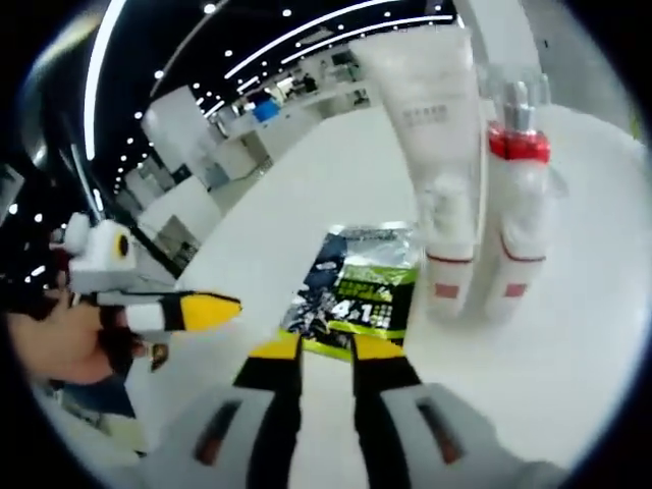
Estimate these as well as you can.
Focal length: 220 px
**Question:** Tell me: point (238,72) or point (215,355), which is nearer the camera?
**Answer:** Point (215,355).

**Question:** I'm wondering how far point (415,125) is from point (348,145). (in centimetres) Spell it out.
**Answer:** Forty-five centimetres.

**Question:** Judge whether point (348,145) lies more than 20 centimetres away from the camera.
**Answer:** Yes.

